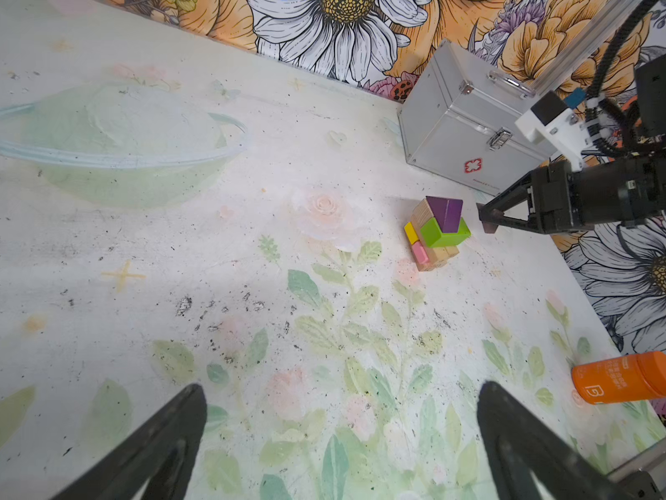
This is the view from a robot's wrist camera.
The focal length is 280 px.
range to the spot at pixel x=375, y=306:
0.36 meters
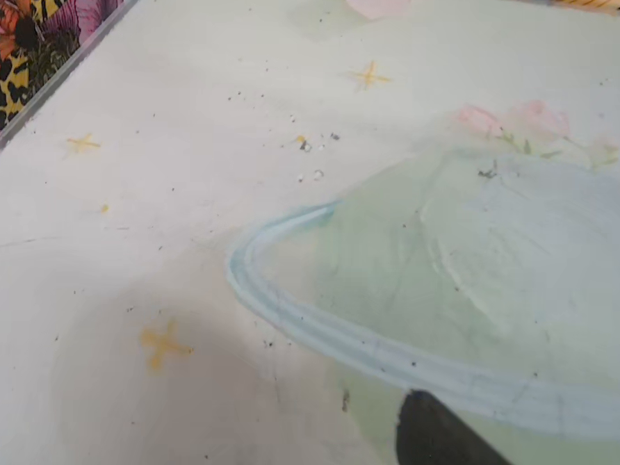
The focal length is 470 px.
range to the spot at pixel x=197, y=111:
0.30 meters
